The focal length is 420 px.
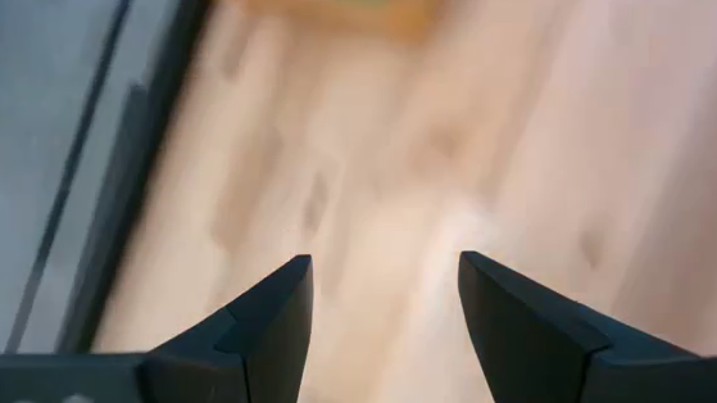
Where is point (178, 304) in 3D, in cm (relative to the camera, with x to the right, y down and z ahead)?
(-13.3, 7.7, 30.3)

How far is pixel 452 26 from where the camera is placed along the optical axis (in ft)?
0.806

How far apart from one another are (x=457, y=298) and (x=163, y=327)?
0.219m

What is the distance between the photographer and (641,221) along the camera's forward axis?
203 mm

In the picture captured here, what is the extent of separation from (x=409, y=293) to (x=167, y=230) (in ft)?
0.633

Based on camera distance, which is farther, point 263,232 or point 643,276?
point 263,232

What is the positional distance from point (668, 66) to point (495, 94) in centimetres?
8.0

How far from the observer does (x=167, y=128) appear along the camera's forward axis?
1.056 ft

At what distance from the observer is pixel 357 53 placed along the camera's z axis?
0.876 ft

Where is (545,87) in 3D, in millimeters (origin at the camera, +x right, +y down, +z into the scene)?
(100, -61, 224)

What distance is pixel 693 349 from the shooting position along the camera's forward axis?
7.56 inches

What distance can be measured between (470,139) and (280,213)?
0.427 ft

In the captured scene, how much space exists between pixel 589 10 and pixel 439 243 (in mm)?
146

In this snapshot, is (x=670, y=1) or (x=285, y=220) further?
(x=285, y=220)

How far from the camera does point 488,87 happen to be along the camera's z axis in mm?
235

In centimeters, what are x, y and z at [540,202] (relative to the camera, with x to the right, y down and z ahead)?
(9.5, 0.0, 22.0)

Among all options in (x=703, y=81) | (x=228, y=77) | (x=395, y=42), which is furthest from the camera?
(x=228, y=77)

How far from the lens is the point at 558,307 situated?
2.91 inches

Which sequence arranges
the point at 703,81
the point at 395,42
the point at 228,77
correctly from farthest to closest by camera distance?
the point at 228,77 → the point at 395,42 → the point at 703,81

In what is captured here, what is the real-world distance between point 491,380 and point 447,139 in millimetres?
171

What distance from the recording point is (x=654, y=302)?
19.9 cm

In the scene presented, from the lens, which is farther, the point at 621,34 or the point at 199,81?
the point at 199,81

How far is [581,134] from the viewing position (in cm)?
21.6
